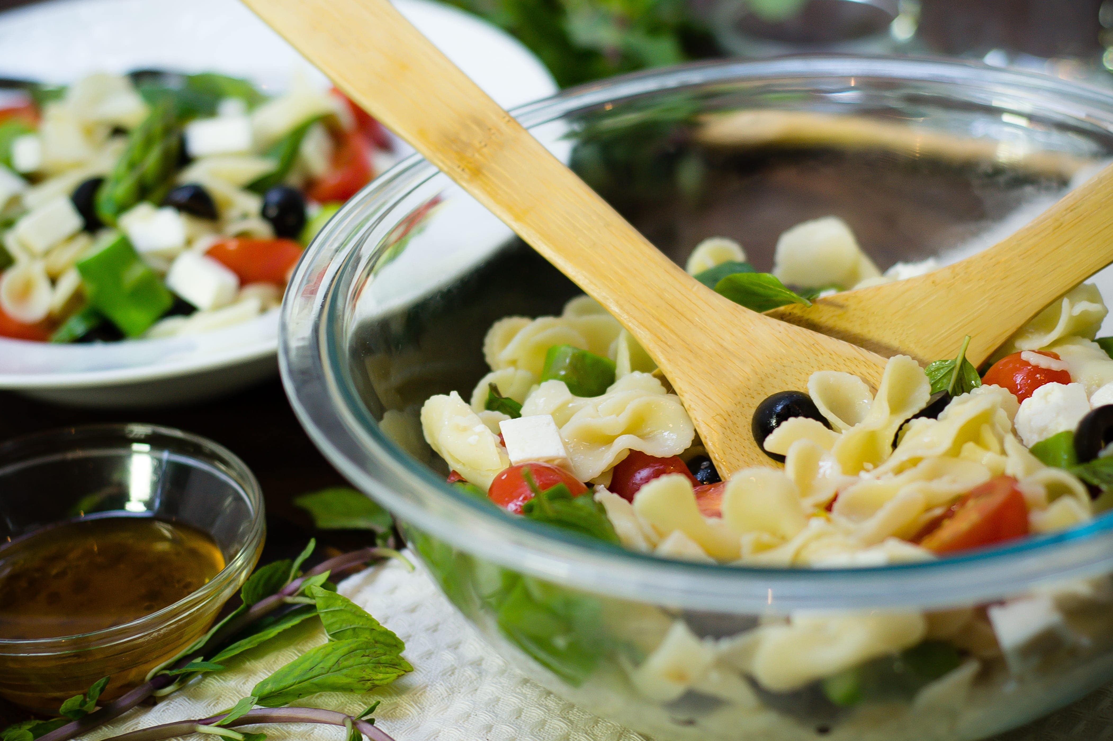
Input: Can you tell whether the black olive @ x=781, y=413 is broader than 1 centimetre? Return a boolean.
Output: true
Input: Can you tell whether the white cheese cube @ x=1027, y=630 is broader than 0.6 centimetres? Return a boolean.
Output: true
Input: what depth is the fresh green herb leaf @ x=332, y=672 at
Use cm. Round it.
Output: ~42 centimetres
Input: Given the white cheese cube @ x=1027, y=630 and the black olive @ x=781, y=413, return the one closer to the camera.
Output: the white cheese cube
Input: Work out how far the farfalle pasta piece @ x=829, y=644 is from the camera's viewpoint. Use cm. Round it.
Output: ~33 centimetres
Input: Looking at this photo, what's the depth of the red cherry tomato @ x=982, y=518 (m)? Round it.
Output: ~0.36 metres
